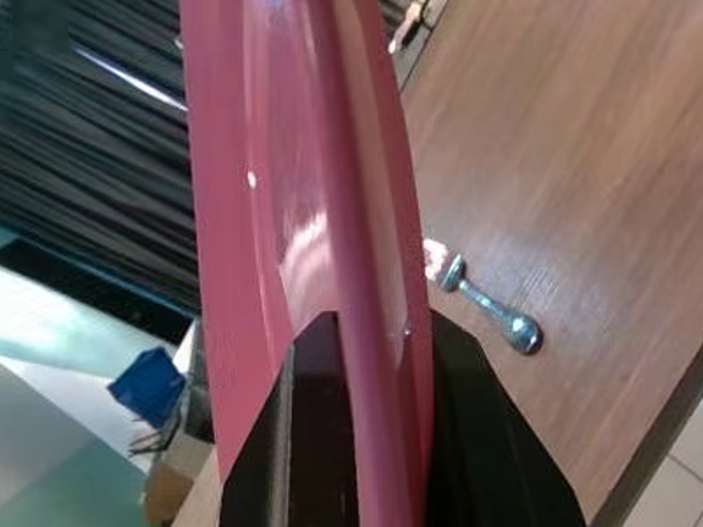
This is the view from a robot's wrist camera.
lens-to-point column 278, row 424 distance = 0.073 m
farther from lens, point column 440, row 471 or point column 454, row 62 = point column 454, row 62
point column 631, row 259 rearward offset from point column 452, row 480 = 0.228 m
